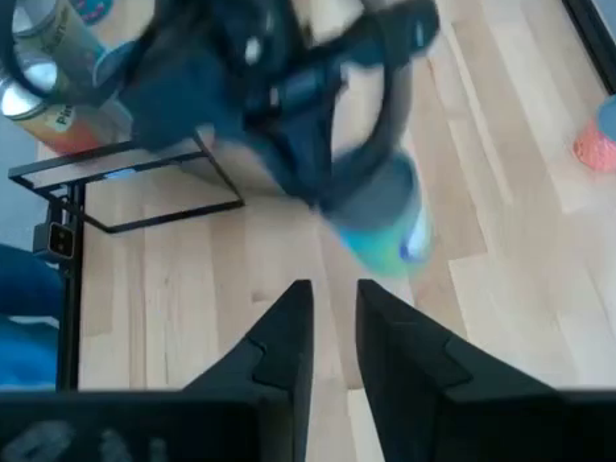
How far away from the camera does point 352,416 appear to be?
1.525 feet

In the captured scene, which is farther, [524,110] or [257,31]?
[524,110]

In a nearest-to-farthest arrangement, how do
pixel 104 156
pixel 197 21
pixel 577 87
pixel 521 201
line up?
pixel 197 21
pixel 104 156
pixel 521 201
pixel 577 87

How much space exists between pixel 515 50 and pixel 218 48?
1.765 ft

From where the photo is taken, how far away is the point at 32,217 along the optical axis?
1629 millimetres

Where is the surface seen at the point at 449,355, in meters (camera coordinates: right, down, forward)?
(0.022, 0.019, 0.067)

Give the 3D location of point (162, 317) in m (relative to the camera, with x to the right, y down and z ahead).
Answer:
(-0.186, 0.110, 0.534)

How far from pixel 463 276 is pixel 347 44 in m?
0.37

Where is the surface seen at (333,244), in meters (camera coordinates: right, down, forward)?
(0.030, 0.017, 0.532)

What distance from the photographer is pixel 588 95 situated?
54.5 centimetres

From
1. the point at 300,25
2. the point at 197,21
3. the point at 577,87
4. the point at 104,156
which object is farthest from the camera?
the point at 577,87

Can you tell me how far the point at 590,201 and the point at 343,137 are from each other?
301 mm

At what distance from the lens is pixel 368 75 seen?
23.91 inches

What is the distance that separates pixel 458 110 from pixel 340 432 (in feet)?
1.38

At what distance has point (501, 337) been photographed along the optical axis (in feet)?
1.53

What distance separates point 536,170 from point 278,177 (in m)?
0.39

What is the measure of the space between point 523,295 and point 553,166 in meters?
0.16

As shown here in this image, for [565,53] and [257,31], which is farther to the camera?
[565,53]

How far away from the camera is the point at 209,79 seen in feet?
0.62

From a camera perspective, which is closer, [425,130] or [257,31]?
[257,31]

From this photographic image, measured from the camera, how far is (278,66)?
0.21 meters

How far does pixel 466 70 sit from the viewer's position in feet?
1.92

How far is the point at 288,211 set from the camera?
1.824 ft
